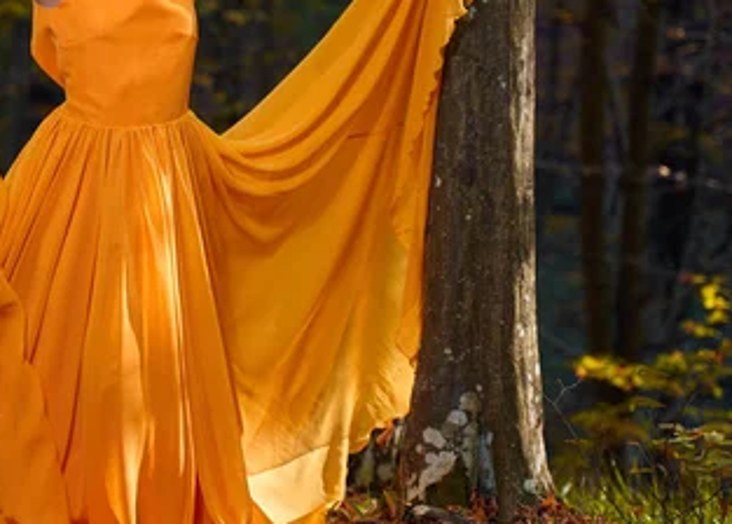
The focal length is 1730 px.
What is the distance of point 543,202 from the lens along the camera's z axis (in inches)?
747

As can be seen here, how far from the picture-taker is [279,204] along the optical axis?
542cm

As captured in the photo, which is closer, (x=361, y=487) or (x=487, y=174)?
(x=487, y=174)

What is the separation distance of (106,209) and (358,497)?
5.45 ft

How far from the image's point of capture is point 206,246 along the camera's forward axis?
5245 millimetres

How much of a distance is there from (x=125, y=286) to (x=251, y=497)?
0.77 meters

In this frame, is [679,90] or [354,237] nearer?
[354,237]

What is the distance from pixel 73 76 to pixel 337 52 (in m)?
0.89

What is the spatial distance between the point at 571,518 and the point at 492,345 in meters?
0.56

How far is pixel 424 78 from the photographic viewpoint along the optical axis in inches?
208

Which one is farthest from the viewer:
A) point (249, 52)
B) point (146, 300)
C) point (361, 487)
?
point (249, 52)

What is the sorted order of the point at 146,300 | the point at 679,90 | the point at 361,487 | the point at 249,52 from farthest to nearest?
1. the point at 249,52
2. the point at 679,90
3. the point at 361,487
4. the point at 146,300

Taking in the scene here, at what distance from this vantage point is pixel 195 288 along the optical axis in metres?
5.16

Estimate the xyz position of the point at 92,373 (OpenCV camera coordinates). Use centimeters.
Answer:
(-78, 32, 493)

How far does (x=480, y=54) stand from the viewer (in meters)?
5.24

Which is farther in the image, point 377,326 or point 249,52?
point 249,52

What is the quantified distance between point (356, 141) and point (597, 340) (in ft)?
22.2

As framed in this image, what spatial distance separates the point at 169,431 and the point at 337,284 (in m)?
0.80

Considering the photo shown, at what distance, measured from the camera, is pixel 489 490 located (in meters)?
5.30

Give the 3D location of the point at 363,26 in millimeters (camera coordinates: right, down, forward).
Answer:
(-7, -733, 5373)

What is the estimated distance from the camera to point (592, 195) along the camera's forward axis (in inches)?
465

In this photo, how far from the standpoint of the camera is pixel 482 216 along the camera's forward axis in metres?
5.29

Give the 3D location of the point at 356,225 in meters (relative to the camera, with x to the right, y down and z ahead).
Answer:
(-0.03, -0.12, 5.50)
